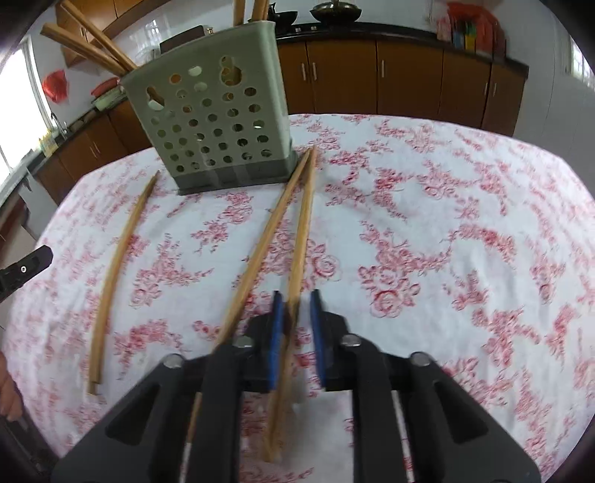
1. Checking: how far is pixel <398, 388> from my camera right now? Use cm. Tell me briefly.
From where the picture was taken, pixel <398, 388> is about 6.2 cm away.
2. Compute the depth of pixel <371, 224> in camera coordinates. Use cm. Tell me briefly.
Seen from the camera, pixel <371, 224> lies at a depth of 15.5 cm.
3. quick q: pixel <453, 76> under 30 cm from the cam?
No
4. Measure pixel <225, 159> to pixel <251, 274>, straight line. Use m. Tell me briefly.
Pixel <251, 274> lies at a distance from pixel <225, 159> of about 0.107 m.
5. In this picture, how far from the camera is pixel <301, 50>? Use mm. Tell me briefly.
From the lens, pixel <301, 50> is about 859 mm away.
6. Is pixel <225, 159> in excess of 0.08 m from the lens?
Yes
